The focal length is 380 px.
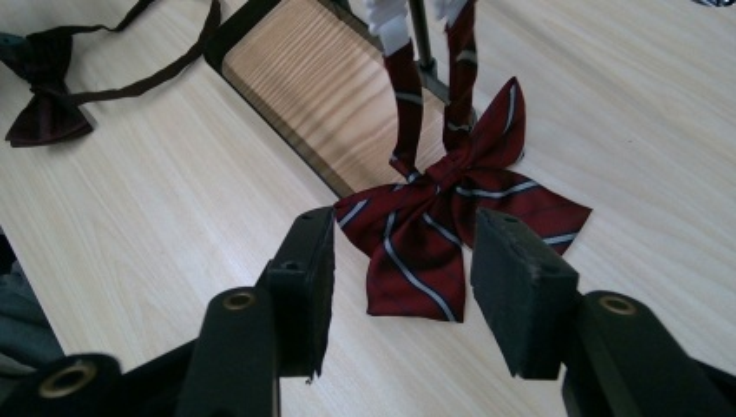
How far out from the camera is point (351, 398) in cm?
23.3

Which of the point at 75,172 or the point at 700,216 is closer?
the point at 700,216

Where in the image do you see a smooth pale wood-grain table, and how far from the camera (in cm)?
(157, 209), 29.3 cm

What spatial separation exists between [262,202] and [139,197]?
0.351 feet

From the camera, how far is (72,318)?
0.28 meters

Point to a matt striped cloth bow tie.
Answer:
(452, 226)

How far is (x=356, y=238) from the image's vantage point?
0.710 ft

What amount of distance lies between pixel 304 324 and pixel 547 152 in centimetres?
22.5

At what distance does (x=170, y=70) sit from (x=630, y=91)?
1.132 feet

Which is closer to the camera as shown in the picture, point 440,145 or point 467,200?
point 467,200

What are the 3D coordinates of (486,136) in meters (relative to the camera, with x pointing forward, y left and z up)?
(0.215, -0.068, 0.041)

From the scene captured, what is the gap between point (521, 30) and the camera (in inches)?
10.67

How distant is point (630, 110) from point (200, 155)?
308 millimetres

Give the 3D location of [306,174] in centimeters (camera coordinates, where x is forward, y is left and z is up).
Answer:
(27.5, 4.4, 2.4)

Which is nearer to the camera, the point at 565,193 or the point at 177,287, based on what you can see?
the point at 565,193

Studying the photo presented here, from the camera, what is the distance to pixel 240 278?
0.27 m

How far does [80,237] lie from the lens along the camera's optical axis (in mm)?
300

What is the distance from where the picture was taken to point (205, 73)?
1.033 ft

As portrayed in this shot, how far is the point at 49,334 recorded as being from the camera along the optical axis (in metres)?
0.36
